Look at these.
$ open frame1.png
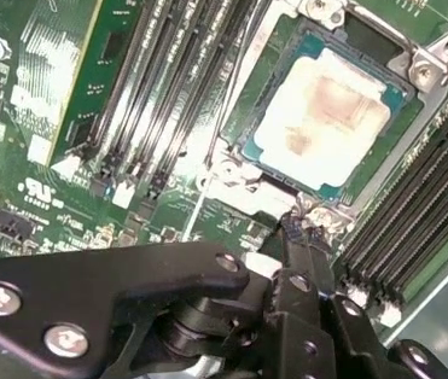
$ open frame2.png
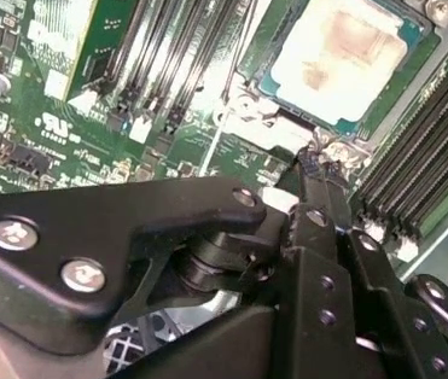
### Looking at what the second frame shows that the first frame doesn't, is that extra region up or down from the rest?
down

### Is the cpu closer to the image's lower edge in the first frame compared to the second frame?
yes

